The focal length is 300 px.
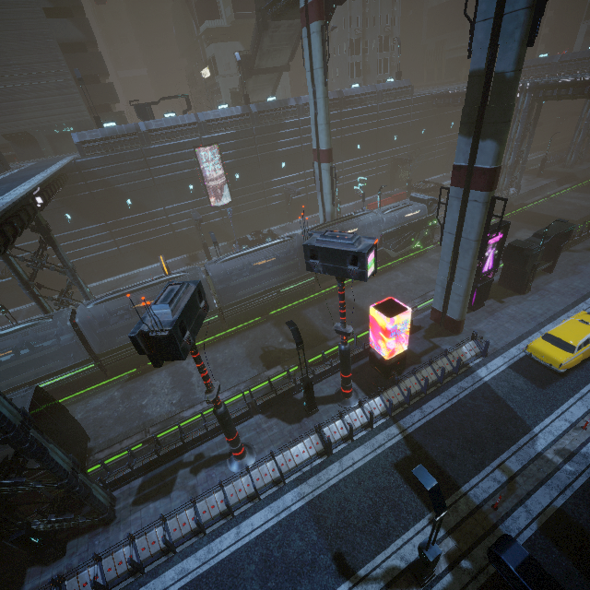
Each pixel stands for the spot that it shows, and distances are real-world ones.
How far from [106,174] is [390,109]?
36335mm

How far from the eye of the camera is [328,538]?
444 inches

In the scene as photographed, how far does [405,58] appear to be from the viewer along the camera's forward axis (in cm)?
6544

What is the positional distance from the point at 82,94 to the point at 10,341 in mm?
30288

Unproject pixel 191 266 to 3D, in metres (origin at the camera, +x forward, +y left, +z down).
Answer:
(33.00, 11.60, -3.15)

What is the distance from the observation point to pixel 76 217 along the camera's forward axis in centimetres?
2959

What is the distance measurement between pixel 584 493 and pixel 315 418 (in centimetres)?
1095

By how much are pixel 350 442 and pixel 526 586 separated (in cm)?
835

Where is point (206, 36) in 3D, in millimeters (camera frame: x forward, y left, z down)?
(46312, 13966, -40596)

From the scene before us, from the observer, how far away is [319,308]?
25.3m

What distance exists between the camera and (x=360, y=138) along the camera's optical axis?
40406 millimetres

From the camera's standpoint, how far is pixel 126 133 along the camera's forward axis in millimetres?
28781

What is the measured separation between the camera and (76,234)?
30062 millimetres

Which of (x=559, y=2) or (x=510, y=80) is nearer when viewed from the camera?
(x=510, y=80)

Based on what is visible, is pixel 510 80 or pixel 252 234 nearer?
pixel 510 80

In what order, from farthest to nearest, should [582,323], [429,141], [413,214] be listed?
[429,141] → [413,214] → [582,323]

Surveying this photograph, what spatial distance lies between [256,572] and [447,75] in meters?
82.4

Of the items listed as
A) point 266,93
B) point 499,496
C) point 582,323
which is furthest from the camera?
point 266,93

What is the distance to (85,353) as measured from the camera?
1848 centimetres

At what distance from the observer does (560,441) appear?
13.0 m

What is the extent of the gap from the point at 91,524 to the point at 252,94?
1792 inches

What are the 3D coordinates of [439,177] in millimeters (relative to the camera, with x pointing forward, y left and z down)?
(48812, -23872, -19449)
